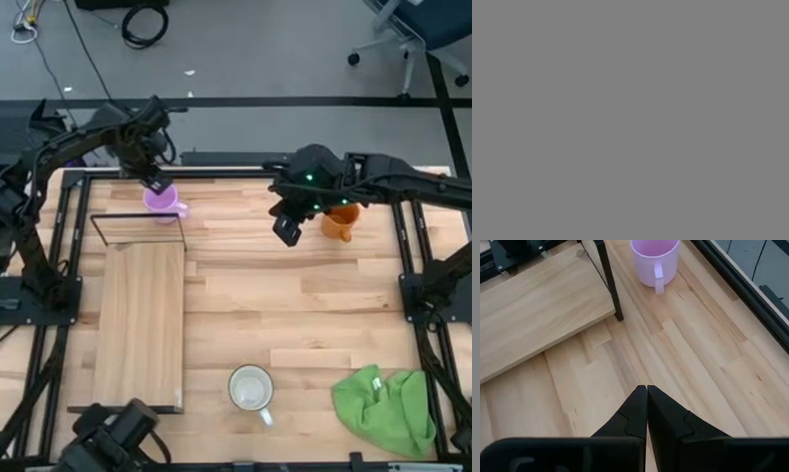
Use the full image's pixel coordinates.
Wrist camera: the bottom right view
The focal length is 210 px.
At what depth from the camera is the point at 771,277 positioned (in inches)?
54.61

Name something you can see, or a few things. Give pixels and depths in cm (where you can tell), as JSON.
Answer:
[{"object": "dark rail", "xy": [759, 304], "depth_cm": 38.0}, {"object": "butcher-block tabletop", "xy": [708, 369], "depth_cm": 36.4}, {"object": "black wire frame post", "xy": [608, 281]}, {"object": "light purple mug", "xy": [655, 260], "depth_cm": 35.3}, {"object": "shelf", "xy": [509, 317], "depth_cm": 40.4}]

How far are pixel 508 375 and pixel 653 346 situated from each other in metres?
0.293

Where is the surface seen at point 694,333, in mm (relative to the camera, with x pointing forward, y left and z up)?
(391, -111, 41)

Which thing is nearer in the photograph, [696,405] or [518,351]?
[696,405]

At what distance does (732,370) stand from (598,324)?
26.4 cm

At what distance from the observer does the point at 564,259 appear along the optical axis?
0.441m

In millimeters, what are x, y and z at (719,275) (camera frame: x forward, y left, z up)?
(430, -173, 164)

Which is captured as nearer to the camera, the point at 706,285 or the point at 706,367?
the point at 706,367

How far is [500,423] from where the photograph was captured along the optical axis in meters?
0.376

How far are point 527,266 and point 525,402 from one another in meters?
0.332

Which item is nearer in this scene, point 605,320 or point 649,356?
point 649,356

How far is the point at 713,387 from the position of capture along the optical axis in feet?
1.156

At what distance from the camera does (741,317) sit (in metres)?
0.391

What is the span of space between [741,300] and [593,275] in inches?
11.45

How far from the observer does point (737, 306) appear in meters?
0.400

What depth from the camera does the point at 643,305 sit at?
0.427m

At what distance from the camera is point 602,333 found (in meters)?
0.416
